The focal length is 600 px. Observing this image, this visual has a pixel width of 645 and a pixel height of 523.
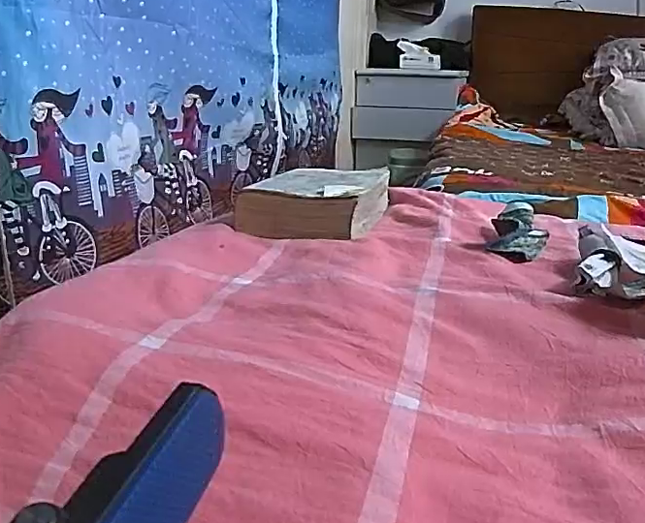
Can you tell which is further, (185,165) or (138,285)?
(185,165)

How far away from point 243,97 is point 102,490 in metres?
1.163

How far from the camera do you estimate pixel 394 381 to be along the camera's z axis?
0.758ft

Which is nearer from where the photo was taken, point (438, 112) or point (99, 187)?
point (99, 187)

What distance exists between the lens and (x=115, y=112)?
83.7 centimetres

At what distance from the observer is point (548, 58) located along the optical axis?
2.322 m

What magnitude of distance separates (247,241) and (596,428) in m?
0.264

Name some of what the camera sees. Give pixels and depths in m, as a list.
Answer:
- crumpled white wrapper [624,268]: 0.294 m
- small blue scrap [515,230]: 0.381 m
- thick book [313,202]: 0.411 m
- pink checked cloth [403,476]: 0.172 m

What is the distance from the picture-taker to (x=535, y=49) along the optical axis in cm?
233.9

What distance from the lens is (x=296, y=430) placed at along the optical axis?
0.192m

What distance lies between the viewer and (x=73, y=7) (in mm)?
718

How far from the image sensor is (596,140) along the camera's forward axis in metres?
1.963

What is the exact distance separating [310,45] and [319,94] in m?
0.160

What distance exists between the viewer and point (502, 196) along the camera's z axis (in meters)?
0.987

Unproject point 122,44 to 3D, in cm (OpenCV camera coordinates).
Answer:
(-31.6, -31.4, 82.8)

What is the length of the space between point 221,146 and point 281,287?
2.841 ft

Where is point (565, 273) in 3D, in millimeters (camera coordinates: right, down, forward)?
(144, 8, 335)

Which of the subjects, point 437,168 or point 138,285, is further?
point 437,168
